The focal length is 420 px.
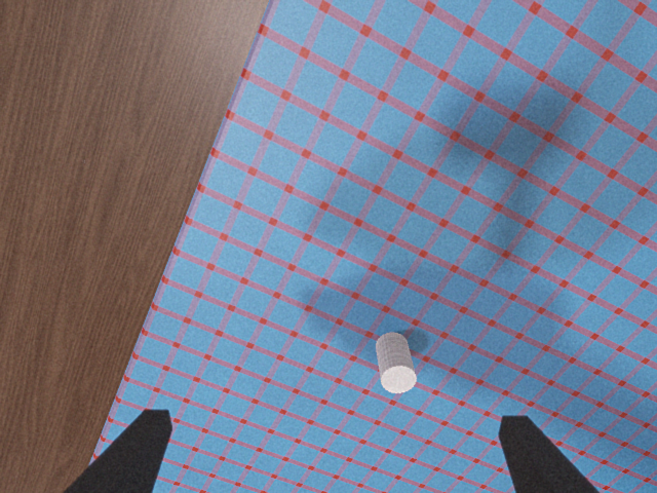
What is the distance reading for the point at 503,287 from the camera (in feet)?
0.689

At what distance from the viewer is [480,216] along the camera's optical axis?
19.4 centimetres

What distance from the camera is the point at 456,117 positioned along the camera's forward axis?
17.6 centimetres

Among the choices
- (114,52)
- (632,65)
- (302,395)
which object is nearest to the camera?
(632,65)

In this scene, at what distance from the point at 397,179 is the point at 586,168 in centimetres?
8.3

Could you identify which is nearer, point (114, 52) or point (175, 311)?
point (175, 311)

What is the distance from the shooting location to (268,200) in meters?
0.192

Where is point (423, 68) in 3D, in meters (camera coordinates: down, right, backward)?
(-0.071, 0.038, -0.168)

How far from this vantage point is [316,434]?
0.254m

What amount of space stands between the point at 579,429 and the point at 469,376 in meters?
0.082

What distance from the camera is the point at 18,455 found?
4.270 feet

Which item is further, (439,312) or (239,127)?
(439,312)

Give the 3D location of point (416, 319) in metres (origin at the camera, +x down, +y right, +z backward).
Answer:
(0.038, 0.046, -0.218)

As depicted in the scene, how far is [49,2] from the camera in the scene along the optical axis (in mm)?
788

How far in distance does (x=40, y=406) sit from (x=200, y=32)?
113.1 centimetres

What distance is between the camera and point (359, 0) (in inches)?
6.23

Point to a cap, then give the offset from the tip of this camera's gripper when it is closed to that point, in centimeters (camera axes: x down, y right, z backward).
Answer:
(395, 363), offset (0.9, 3.1, -8.9)

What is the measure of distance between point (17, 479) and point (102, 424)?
1.333 ft
